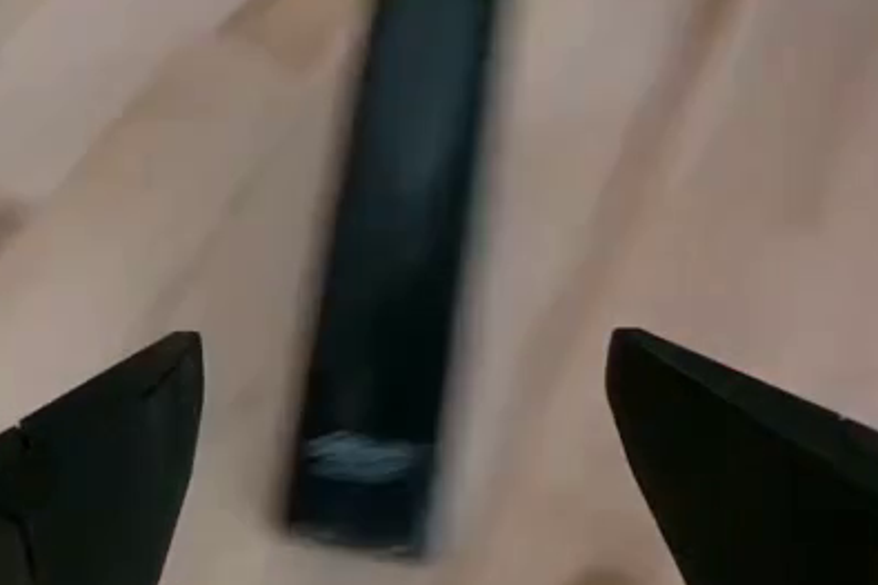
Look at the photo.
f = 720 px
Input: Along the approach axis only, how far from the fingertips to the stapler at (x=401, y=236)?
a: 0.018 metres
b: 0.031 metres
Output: b
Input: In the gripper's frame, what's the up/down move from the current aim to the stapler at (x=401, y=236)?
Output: up 0.008 metres
